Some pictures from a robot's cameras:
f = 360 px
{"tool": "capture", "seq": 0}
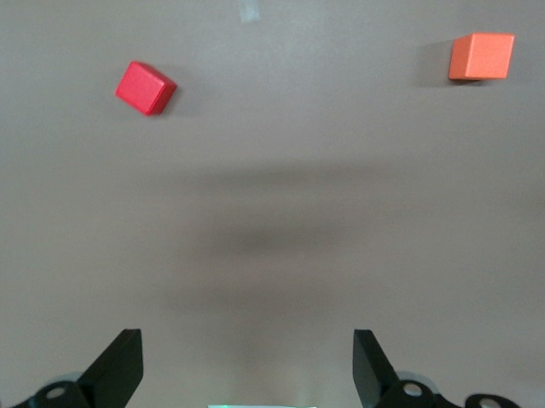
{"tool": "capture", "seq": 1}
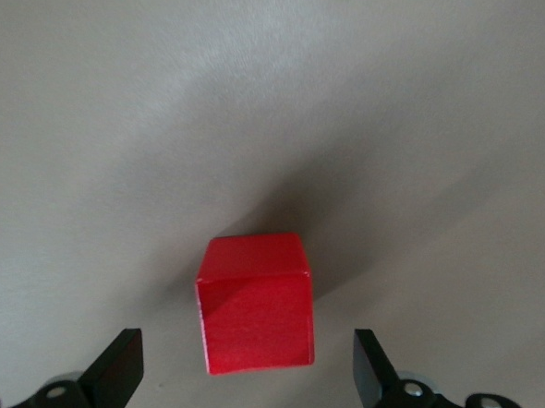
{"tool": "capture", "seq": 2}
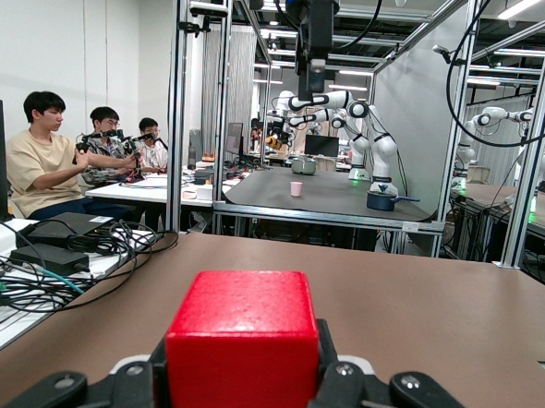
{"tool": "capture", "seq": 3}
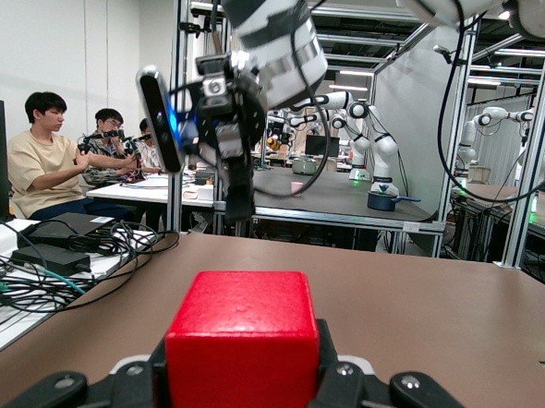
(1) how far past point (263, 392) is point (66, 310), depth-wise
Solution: 0.610 meters
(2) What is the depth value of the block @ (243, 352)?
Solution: 0.124 meters
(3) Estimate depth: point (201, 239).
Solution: 1.315 meters
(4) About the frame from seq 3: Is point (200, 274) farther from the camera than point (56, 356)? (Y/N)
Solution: N
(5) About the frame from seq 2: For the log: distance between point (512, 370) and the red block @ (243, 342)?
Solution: 0.725 meters
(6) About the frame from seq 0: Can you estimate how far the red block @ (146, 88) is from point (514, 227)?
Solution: 0.544 meters
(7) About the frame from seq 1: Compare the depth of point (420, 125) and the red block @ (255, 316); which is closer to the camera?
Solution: The red block @ (255, 316)
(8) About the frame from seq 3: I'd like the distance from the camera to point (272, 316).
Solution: 0.132 meters
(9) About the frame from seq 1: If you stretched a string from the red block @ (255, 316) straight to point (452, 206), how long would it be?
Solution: 0.120 meters
